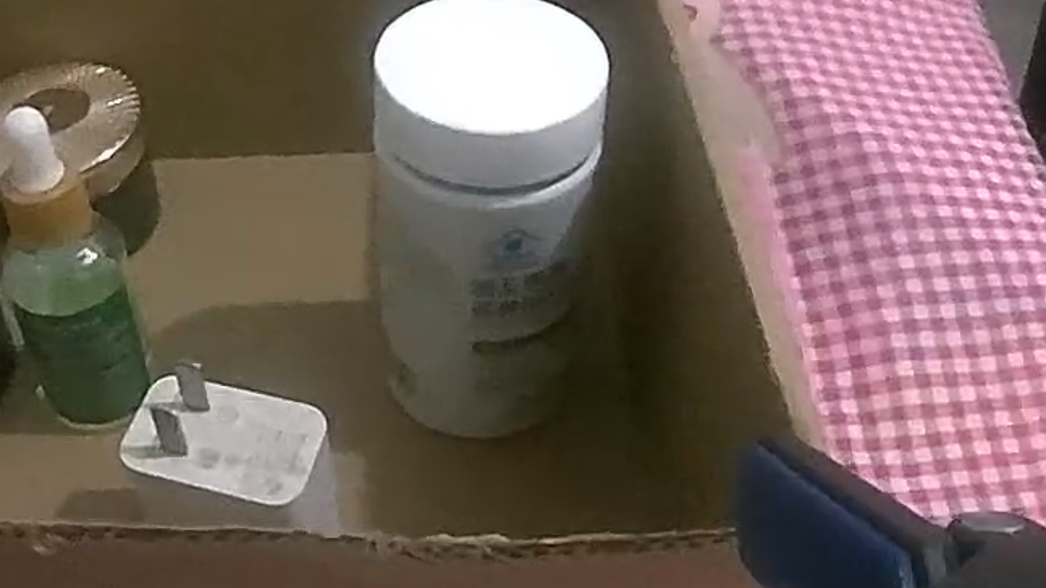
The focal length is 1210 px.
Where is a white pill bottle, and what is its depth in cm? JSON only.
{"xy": [490, 223], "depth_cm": 25.0}
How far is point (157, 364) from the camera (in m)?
0.330
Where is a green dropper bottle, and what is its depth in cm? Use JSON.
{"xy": [78, 304], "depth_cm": 28.0}
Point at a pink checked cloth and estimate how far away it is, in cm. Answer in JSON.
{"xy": [932, 223], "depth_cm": 34.3}
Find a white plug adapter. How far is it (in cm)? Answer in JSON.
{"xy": [228, 441], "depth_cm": 25.1}
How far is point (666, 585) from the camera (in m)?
0.178
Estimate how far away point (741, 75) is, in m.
0.397
